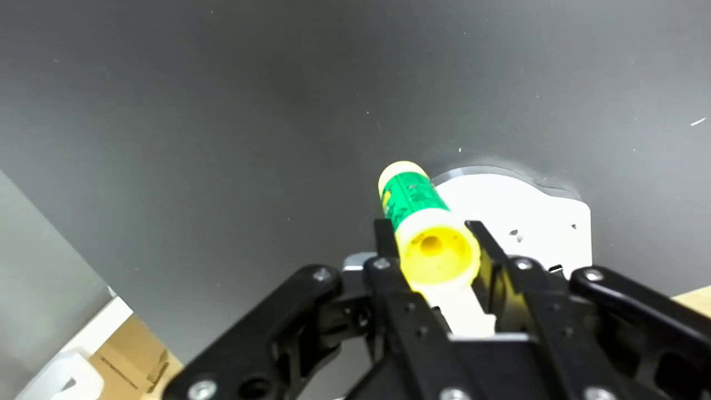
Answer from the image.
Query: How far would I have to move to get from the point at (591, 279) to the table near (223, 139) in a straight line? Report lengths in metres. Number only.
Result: 0.293
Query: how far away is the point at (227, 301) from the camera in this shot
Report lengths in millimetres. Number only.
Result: 414
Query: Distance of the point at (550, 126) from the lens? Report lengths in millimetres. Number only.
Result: 319
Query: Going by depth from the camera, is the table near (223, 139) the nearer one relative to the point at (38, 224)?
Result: yes
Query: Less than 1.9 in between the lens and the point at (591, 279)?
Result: no
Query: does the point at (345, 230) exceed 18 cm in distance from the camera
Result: yes
